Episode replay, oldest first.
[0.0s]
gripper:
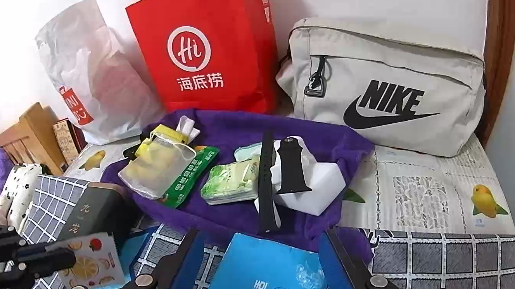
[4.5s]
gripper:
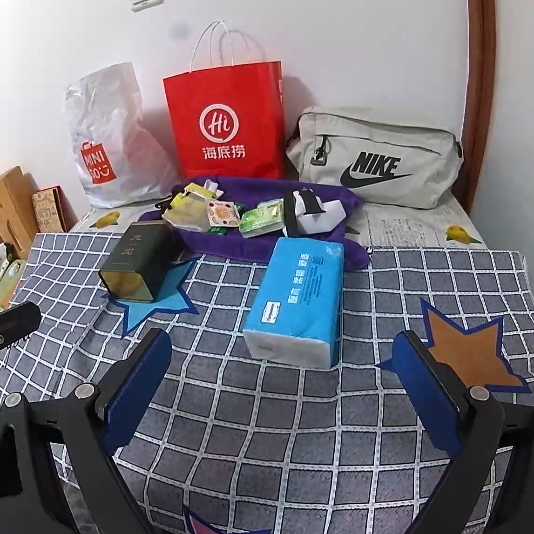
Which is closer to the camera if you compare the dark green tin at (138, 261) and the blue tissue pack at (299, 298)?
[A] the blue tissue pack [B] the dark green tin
A
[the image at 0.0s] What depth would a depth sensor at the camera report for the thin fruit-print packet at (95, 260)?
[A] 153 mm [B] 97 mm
A
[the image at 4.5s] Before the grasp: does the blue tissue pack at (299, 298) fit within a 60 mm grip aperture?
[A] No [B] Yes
A
